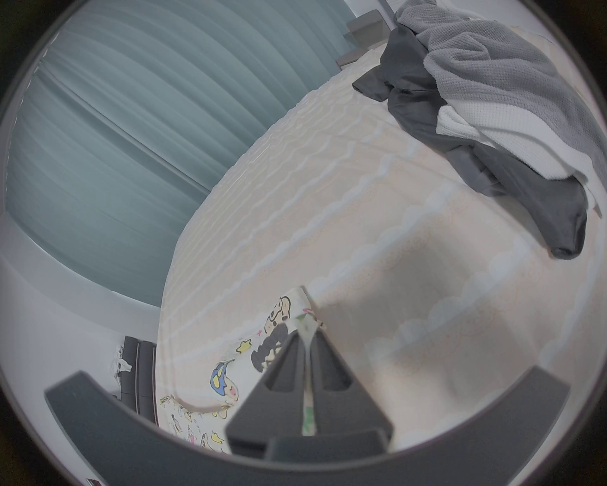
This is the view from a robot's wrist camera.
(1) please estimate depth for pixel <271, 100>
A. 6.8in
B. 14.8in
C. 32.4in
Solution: C
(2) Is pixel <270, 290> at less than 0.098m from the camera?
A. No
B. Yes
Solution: A
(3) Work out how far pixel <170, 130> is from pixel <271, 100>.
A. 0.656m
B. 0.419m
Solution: A
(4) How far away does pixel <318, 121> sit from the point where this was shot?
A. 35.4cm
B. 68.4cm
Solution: A
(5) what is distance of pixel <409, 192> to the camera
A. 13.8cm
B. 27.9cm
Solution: A
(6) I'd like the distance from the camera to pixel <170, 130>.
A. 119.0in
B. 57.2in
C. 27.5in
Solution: C
